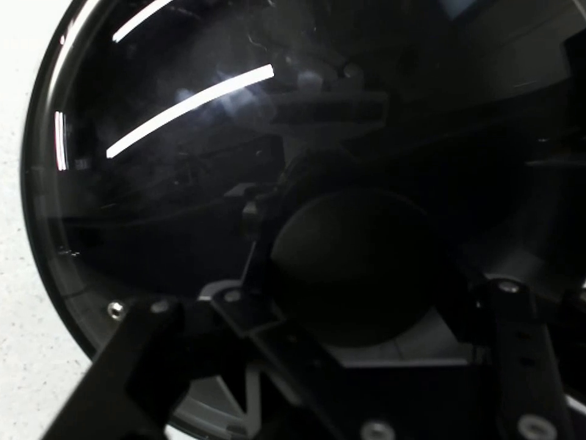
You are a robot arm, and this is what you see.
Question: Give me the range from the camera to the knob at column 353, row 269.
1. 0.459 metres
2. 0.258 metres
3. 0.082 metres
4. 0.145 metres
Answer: 4. 0.145 metres

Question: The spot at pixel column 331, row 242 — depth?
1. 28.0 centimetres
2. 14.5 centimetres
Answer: 2. 14.5 centimetres

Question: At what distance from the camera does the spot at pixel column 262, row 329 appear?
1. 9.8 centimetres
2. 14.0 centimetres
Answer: 1. 9.8 centimetres

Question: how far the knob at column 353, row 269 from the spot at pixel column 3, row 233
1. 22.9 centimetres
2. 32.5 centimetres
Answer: 1. 22.9 centimetres

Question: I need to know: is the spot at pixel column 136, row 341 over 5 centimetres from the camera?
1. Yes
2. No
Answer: 1. Yes

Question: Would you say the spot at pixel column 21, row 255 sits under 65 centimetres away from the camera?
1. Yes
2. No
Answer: 1. Yes

